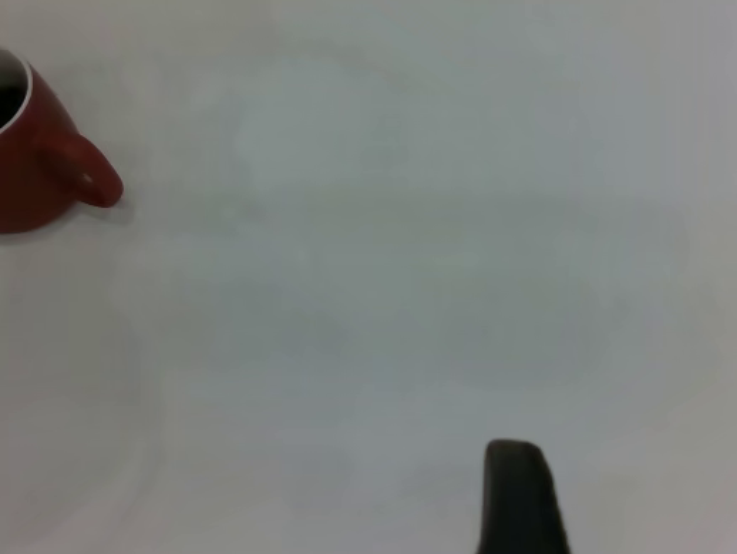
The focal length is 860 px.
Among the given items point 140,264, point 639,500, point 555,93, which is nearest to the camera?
point 639,500

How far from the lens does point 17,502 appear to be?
1.534ft

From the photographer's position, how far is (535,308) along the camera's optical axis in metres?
0.524

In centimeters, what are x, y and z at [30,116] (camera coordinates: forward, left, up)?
(49.0, 19.1, 9.1)

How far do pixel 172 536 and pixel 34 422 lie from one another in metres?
0.105

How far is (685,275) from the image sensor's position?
21.06 inches

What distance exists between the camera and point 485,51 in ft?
2.042

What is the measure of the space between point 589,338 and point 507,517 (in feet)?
1.403

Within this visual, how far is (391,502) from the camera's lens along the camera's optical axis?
0.468 metres

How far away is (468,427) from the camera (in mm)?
488

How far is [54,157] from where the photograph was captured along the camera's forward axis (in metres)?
0.502

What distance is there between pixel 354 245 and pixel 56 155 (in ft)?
0.604

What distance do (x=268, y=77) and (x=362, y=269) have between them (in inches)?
6.65

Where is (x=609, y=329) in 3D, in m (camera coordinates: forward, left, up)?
(0.517, -0.143, -0.031)

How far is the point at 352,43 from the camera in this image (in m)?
0.626

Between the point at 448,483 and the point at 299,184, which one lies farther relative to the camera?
the point at 299,184

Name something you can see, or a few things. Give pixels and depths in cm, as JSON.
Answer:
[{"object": "cup", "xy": [7, 170], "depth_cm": 49.7}]

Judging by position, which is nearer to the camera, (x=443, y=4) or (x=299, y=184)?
(x=299, y=184)
